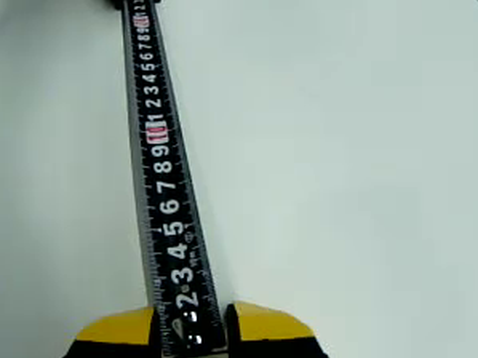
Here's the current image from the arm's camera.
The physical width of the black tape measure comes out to 2 cm.
